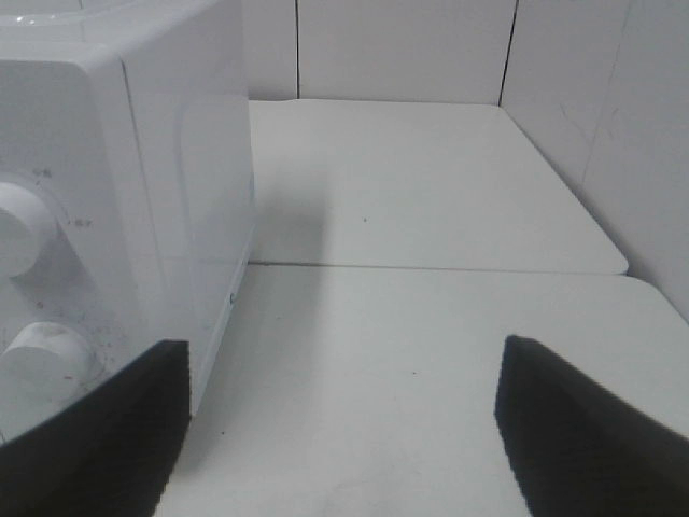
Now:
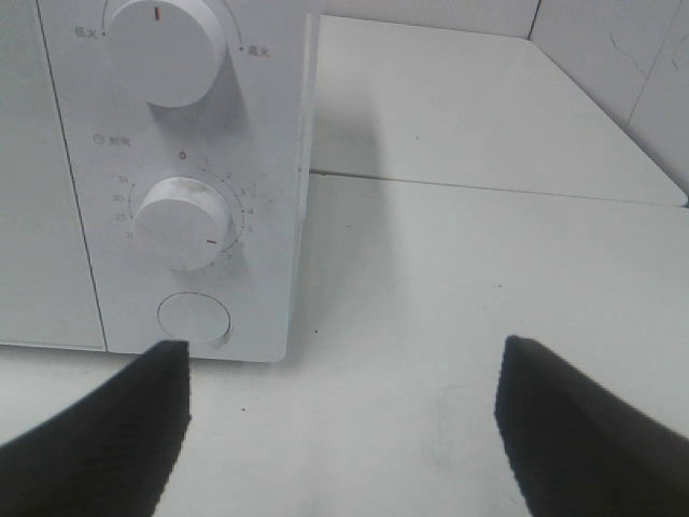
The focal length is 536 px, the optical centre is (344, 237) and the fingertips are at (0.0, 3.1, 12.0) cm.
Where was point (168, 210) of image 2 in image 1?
[24, 355]
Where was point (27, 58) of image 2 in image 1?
out of view
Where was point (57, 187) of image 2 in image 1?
out of view
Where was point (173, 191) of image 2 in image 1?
[30, 337]
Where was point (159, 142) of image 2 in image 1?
[19, 297]
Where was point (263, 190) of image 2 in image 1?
[115, 327]
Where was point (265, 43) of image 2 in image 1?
[88, 216]
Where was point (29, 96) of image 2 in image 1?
out of view
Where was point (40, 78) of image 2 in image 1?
out of view
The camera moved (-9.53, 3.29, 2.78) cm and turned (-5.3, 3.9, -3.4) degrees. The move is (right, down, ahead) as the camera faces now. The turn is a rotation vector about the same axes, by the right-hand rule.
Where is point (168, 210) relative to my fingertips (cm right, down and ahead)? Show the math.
In image 1: (24, 355)
Lens distortion: small
Without the rotation = (24, 355) rotated by (5.3, -3.9, 3.4) degrees = (-28, 287)
Shift in x = -28 − 168 = -196 px
Pixels from centre = -28 − 344 = -372 px
Depth = (focal length × move right − pixels from centre × move ahead) / shift = (536 × (-9.53) − (-372) × 2.78) / (-196) = (-5108.08 − (-1034.16)) / (-196) = -4073.92 / (-196) = 20.8 cm
Right of the camera = (x − centre x) × depth / focal length = (168 − 344) × 20.8 / 536 = -6.8 cm
Down from the camera = (y − centre y) × depth / focal length = (210 − 237) × 20.8 / 536 = -1.0 cm
From the fingertips = (right, down, depth) − fingertips = (-6.8, -1.0, 20.8) − (0.0, 3.1, 12.0) = (-6.8, -4.1, 8.8) cm
Between the fingers? no
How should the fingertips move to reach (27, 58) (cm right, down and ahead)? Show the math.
In image 1: out of view, so can't triangulate
Depth by eye ≈ 19.7 cm
Right of the camera ≈ -11.5 cm
Down from the camera ≈ -6.5 cm
From the fingertips = (right, down, depth) − fingertips = (-11.5, -6.5, 19.7) − (0.0, 3.1, 12.0) = (-11.5, -9.6, 7.7) cm
Between the fingers? no
